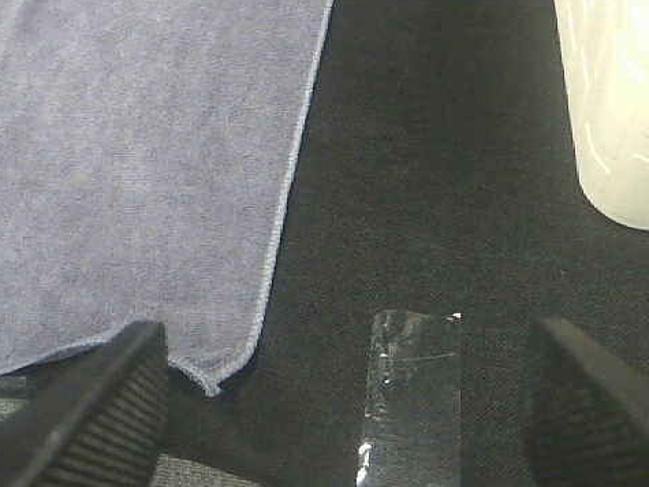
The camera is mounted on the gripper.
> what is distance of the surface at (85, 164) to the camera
412 mm.
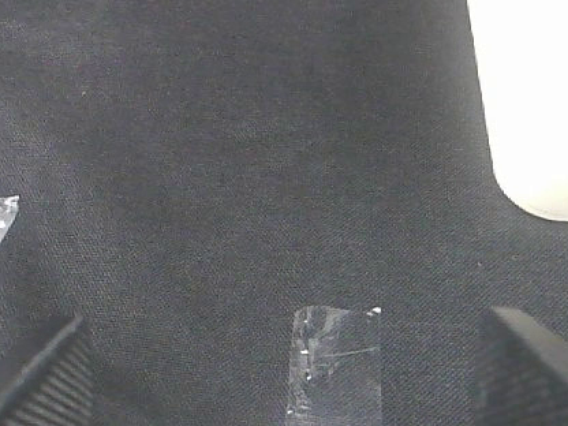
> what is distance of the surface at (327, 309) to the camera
350 mm.
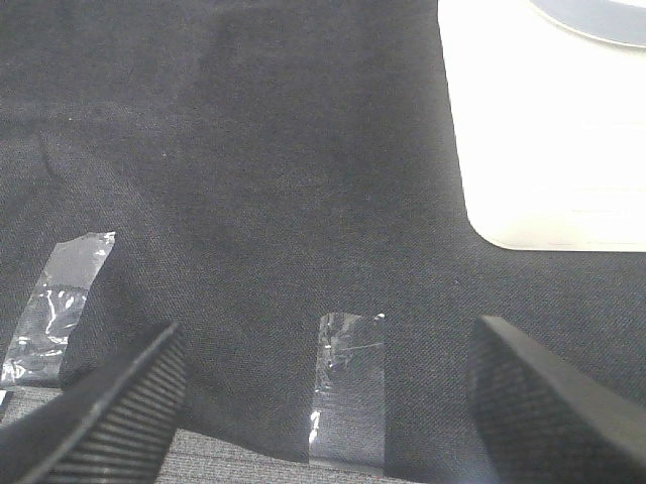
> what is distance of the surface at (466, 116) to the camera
385 mm.
